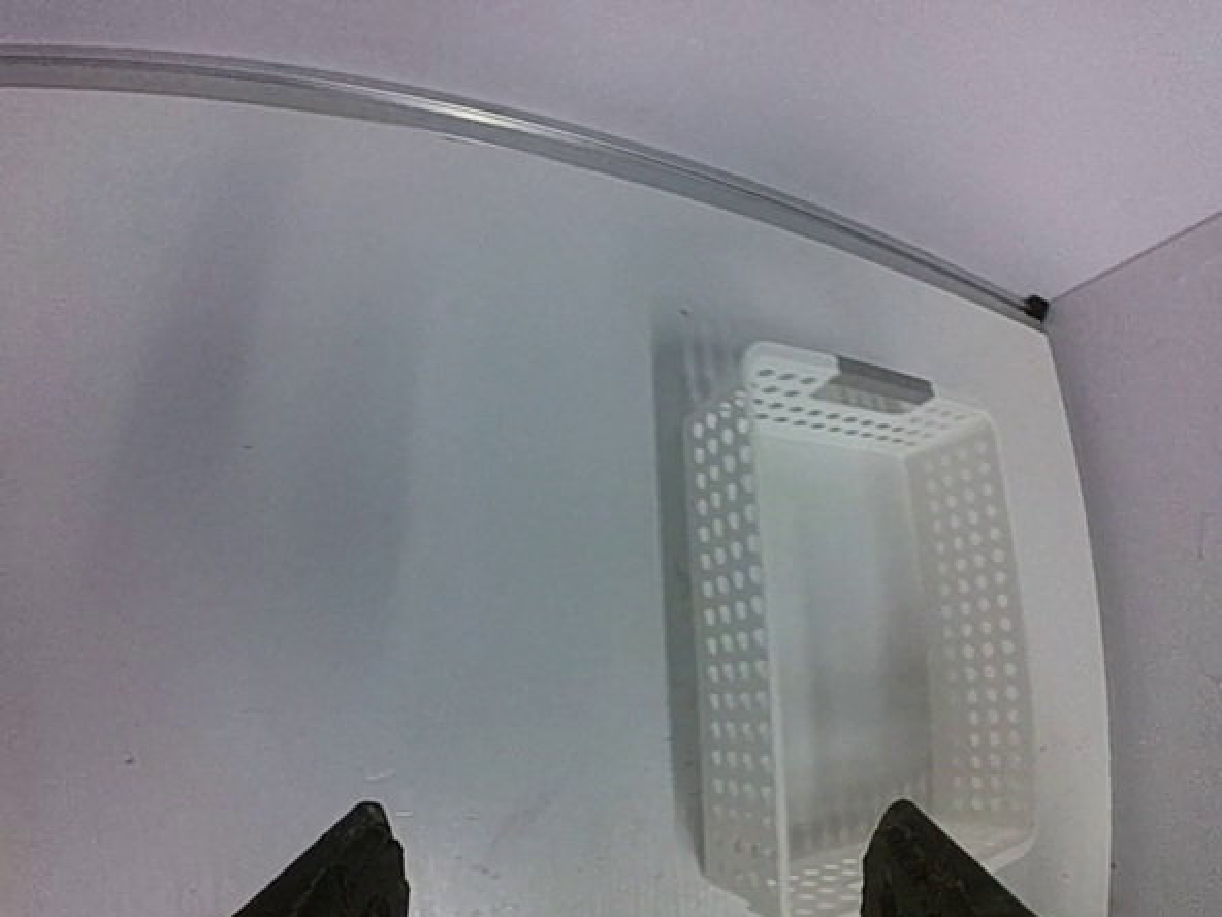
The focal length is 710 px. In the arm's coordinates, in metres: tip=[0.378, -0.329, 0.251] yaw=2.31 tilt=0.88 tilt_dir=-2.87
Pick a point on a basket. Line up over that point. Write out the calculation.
Basket: at (859, 610)
Going straight down, the gripper lands at: (386, 745)
Gap right in the picture ~ 0.287 m
Gap up in the picture ~ 0.081 m
Picture right, in the arm's axes = (cos(yaw), sin(yaw)) = (cos(2.31), sin(2.31)) = (-0.674, 0.739)
Picture up, in the arm's axes = (-sin(yaw), cos(yaw)) = (-0.739, -0.674)
Move = gap right * picture right + gap up * picture up = 0.287 * (-0.674, 0.739) + 0.081 * (-0.739, -0.674) = (-0.253, 0.157) m
New position = tip + move = (0.378, -0.329) + (-0.253, 0.157) = (0.125, -0.172) m
Distance to move = sqrt((-0.253)**2 + 0.157**2) = 0.298 m
Lined up already (within 0.02 m)? 0.298 >= 0.02, so no
